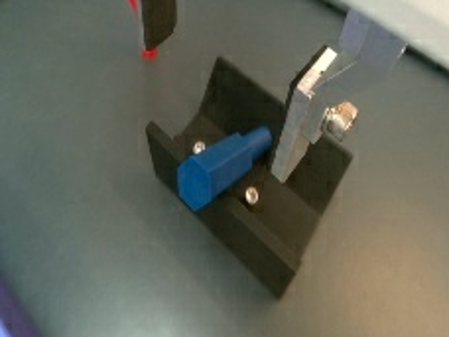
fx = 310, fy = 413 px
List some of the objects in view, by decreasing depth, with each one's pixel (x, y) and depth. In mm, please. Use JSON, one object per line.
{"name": "black holder tray", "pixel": [268, 223], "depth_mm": 229}
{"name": "blue plastic peg", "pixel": [209, 172], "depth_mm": 159}

